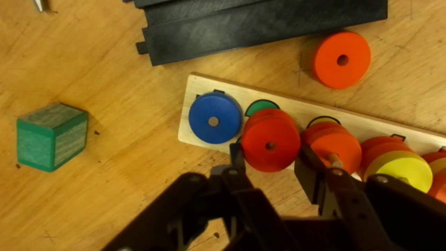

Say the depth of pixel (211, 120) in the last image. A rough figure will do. Close to 7in.
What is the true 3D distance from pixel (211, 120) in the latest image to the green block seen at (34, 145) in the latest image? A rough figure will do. Close to 5in.
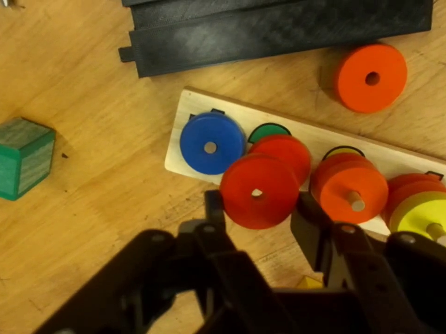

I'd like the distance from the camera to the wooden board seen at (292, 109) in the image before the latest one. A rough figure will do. The depth is 7in.
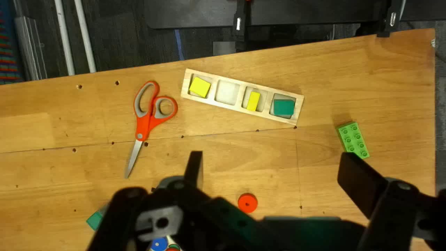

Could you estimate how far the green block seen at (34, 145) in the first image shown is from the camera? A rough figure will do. It's roughly 7in from the lens.
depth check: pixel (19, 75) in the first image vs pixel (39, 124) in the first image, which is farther Probably pixel (19, 75) in the first image.
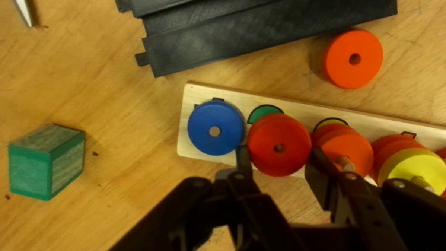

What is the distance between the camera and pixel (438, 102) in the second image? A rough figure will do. 8in, roughly.
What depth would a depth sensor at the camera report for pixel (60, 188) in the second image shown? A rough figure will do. Depth: 9in.
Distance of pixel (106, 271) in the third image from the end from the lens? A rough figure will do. Estimated at 4in.
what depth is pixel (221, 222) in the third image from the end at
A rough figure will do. Its depth is about 5in.
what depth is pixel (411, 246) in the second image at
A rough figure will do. 5in or so.
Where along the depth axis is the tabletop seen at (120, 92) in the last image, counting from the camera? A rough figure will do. About 8in from the camera.
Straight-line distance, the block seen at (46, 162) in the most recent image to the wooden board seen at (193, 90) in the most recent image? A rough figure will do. Approximately 4in.
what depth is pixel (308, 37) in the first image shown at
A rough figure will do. Maybe 7in.
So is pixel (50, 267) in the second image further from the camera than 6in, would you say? yes
